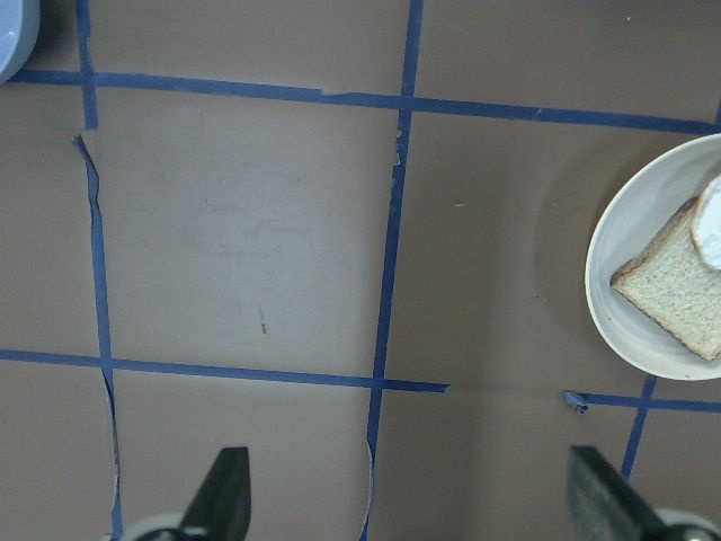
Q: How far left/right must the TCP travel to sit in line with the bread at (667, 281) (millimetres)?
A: 226 mm right
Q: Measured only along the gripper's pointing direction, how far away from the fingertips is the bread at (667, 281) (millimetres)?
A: 259 mm
